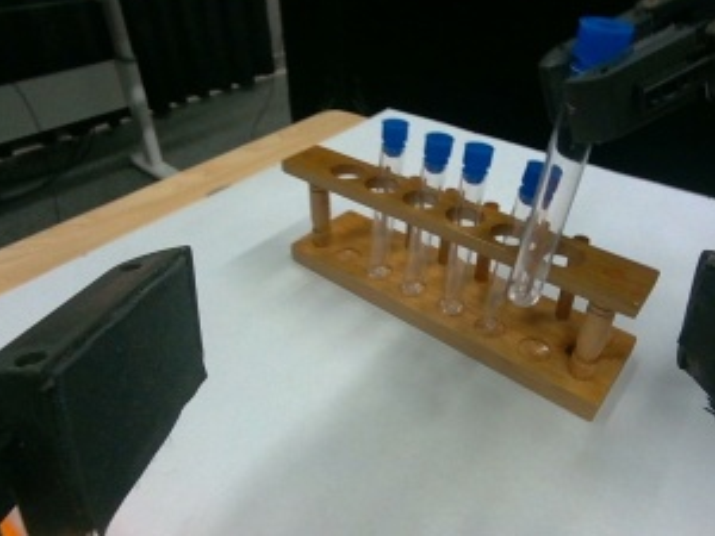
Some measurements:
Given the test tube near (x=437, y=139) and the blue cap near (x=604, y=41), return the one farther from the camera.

The test tube is more distant.

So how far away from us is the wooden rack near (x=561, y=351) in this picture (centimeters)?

30.9 cm, roughly.

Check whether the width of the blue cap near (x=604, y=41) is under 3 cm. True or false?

true

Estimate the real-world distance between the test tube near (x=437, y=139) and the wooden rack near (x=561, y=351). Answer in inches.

Just about 5.7 in.

